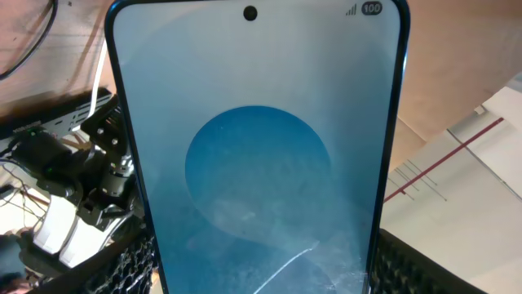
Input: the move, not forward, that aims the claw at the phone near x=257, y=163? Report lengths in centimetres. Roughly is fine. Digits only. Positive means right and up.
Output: (+0, +3)
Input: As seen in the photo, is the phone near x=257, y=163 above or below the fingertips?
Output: above
